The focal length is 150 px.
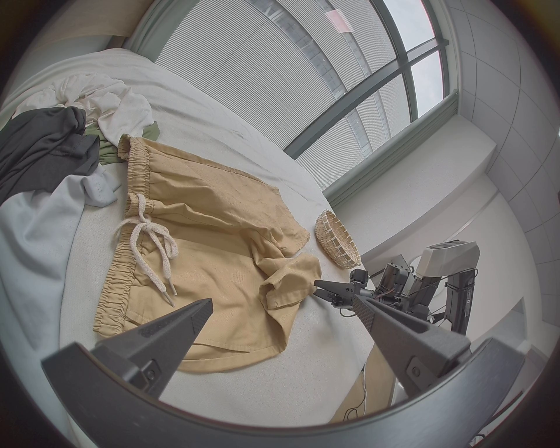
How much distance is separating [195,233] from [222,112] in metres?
0.81

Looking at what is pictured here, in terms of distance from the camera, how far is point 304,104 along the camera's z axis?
1.10m

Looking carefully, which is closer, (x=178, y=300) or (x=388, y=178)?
(x=178, y=300)

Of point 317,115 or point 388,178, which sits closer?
point 317,115

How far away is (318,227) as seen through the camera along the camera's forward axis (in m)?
0.56

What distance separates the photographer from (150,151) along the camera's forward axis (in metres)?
0.17

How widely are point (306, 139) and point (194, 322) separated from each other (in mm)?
1509

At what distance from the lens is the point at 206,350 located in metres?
0.13

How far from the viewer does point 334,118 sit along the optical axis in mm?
1143

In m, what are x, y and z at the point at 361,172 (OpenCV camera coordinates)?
(1.003, -0.624, 1.643)

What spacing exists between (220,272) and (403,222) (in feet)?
6.75

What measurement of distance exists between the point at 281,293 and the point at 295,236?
0.22m

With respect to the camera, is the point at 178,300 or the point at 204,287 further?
the point at 204,287

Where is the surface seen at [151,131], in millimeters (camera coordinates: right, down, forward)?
(-272, -197, 229)

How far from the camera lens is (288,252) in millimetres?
352

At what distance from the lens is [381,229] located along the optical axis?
167.3 centimetres

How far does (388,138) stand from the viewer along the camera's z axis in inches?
56.23

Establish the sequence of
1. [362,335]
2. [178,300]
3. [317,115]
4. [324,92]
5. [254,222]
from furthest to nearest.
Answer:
1. [317,115]
2. [324,92]
3. [362,335]
4. [254,222]
5. [178,300]

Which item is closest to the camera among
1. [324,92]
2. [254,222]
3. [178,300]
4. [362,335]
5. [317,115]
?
[178,300]

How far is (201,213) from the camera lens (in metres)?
0.20

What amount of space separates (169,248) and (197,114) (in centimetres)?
54.4

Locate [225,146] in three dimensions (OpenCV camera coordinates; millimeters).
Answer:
(-179, -256, 451)

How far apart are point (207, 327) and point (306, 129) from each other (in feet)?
5.19
